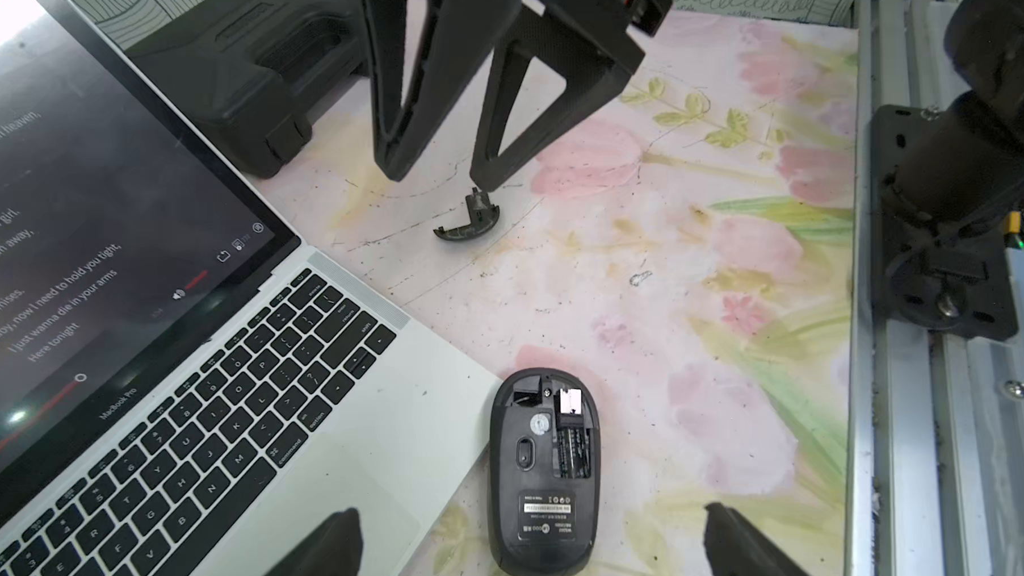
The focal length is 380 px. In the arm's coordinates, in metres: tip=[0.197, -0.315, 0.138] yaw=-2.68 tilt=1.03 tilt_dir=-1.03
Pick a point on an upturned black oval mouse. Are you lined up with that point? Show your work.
Upturned black oval mouse: pixel (544, 480)
Where the gripper would land if lowered straight down: (562, 549)
Offset right in the image: about -0.008 m
Offset up in the image: about 0.027 m
Image right, in the arm's axes = (cos(yaw), sin(yaw)) = (cos(-2.68), sin(-2.68)) = (-0.895, -0.445)
Image up, in the arm's axes = (-sin(yaw), cos(yaw)) = (0.445, -0.895)
Move = offset right * image right + offset up * image up = -0.008 * (-0.895, -0.445) + 0.027 * (0.445, -0.895) = (0.019, -0.021) m
New position = tip + move = (0.197, -0.315) + (0.019, -0.021) = (0.216, -0.336) m
Length of the move = sqrt(0.019^2 + (-0.021)^2) = 0.028 m
Lined up (within 0.02 m)? 0.028 >= 0.02, so no
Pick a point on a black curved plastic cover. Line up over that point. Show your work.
Black curved plastic cover: pixel (470, 220)
Where the gripper would land if lowered straight down: (562, 549)
Offset right in the image: about -0.067 m
Offset up in the image: about 0.220 m
Image right, in the arm's axes = (cos(yaw), sin(yaw)) = (cos(-2.68), sin(-2.68)) = (-0.895, -0.445)
Image up, in the arm's axes = (-sin(yaw), cos(yaw)) = (0.445, -0.895)
Move = offset right * image right + offset up * image up = -0.067 * (-0.895, -0.445) + 0.220 * (0.445, -0.895) = (0.158, -0.167) m
New position = tip + move = (0.197, -0.315) + (0.158, -0.167) = (0.355, -0.482) m
Length of the move = sqrt(0.158^2 + (-0.167)^2) = 0.230 m
Lined up before moving (within 0.02 m)? 0.230 >= 0.02, so no
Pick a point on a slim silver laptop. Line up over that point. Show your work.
Slim silver laptop: pixel (373, 408)
Where the gripper would land if lowered straight down: (562, 549)
Offset right in the image: about -0.114 m
Offset up in the image: about 0.071 m
Image right, in the arm's axes = (cos(yaw), sin(yaw)) = (cos(-2.68), sin(-2.68)) = (-0.895, -0.445)
Image up, in the arm's axes = (-sin(yaw), cos(yaw)) = (0.445, -0.895)
Move = offset right * image right + offset up * image up = -0.114 * (-0.895, -0.445) + 0.071 * (0.445, -0.895) = (0.134, -0.013) m
New position = tip + move = (0.197, -0.315) + (0.134, -0.013) = (0.331, -0.328) m
Length of the move = sqrt(0.134^2 + (-0.013)^2) = 0.135 m
Lined up before moving (within 0.02 m)? 0.135 >= 0.02, so no
